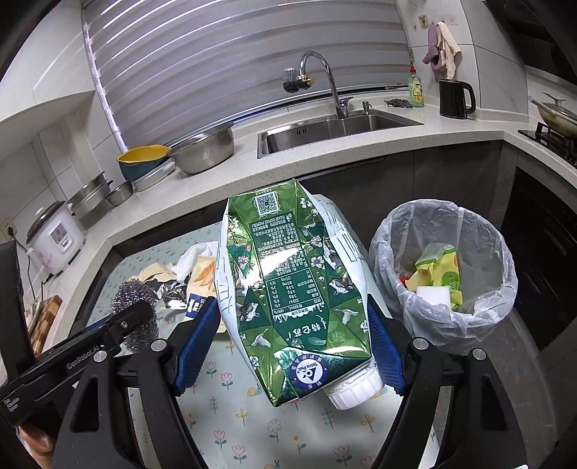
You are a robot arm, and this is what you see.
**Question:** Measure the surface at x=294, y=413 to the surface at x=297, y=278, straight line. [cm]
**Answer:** 17.8 centimetres.

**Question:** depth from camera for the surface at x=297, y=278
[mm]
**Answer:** 107 millimetres.

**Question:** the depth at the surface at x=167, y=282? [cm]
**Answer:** 37.7 centimetres.

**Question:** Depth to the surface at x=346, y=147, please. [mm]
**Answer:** 521 millimetres.

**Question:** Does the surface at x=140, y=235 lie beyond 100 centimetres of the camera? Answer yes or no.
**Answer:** No.

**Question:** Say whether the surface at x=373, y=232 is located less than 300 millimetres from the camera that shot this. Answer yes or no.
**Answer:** No.

